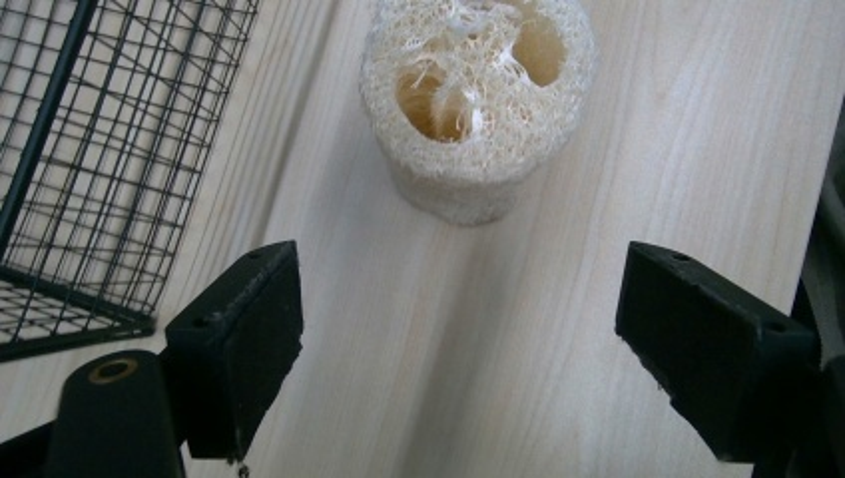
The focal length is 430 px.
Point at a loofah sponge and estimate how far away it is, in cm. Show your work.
Pixel: (477, 70)
Edge pixels: (369, 112), (578, 112)
Size in pixels = 578 - 369 = 209 px
Physical size ≈ 5.5 cm
Depth = focal length × physical size / size in pixels = 430 × 5.5 / 209 = 11.3 cm
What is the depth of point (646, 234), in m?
0.178
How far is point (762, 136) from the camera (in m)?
0.177
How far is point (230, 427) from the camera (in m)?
0.069
